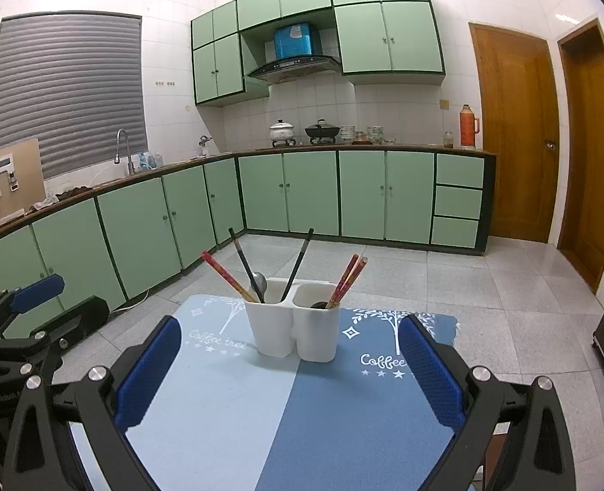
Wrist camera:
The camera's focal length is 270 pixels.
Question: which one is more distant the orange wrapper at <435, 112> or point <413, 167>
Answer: not in this picture

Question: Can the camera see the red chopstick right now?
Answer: yes

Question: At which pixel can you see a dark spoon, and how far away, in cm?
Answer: <318, 305>, 38.4 cm

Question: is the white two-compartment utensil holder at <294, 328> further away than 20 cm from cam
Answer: yes

